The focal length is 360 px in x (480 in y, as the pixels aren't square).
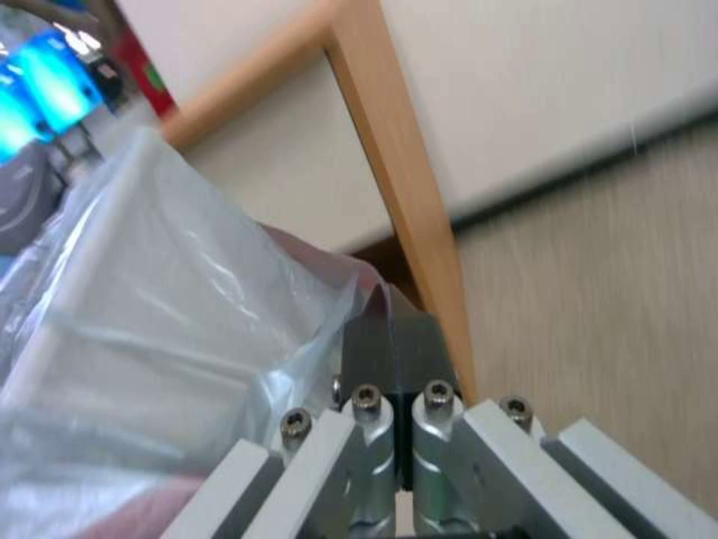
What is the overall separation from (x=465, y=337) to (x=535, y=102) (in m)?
0.38

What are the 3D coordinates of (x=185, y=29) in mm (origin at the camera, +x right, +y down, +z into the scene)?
(-328, -338, 674)

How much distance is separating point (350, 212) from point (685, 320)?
19.57 inches

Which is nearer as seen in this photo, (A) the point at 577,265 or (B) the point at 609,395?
(B) the point at 609,395

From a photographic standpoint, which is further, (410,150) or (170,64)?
(170,64)

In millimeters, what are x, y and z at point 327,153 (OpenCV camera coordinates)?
(-34, -91, 376)

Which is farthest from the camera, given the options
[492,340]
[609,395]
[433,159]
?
[433,159]

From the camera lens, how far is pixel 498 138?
2.419 feet

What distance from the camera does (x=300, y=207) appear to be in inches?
16.13

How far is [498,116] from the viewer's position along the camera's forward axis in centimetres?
71.6

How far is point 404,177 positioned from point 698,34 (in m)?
0.61

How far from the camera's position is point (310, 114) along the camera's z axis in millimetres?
355

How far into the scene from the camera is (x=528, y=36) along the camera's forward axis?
0.65 m

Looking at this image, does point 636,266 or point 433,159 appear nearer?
point 636,266

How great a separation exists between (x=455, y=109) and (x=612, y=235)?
33.5 cm

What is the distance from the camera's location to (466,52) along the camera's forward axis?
665mm

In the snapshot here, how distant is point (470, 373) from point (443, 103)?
39.4 cm

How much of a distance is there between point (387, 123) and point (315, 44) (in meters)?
0.15

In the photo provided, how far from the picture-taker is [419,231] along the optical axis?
1.522ft

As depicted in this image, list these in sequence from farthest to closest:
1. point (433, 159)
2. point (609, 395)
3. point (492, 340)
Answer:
1. point (433, 159)
2. point (492, 340)
3. point (609, 395)

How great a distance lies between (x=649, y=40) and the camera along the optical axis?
2.095ft

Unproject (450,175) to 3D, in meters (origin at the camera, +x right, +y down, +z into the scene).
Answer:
(0.193, -0.152, 0.776)

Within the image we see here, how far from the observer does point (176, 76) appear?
0.72m
